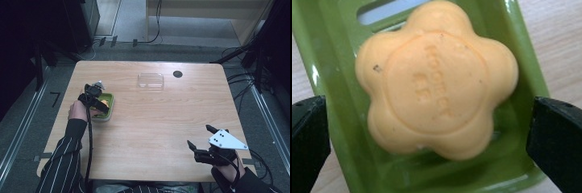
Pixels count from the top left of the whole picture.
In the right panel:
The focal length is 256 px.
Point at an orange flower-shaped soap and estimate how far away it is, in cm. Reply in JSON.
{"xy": [435, 80], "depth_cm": 9.4}
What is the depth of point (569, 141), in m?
0.073
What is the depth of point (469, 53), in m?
0.093
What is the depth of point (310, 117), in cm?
8.1
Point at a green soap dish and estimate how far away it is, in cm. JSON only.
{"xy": [330, 40], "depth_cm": 13.4}
